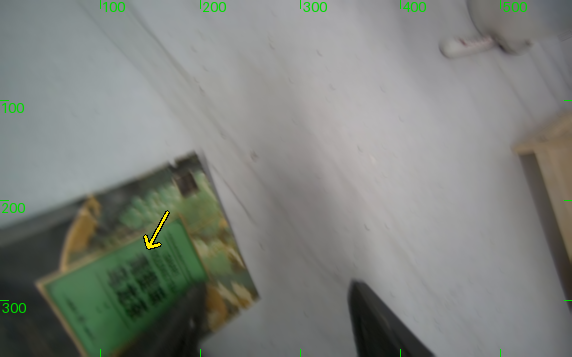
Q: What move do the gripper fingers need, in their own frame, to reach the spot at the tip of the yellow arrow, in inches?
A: left 2.3 inches, up 0.9 inches, forward 0.2 inches
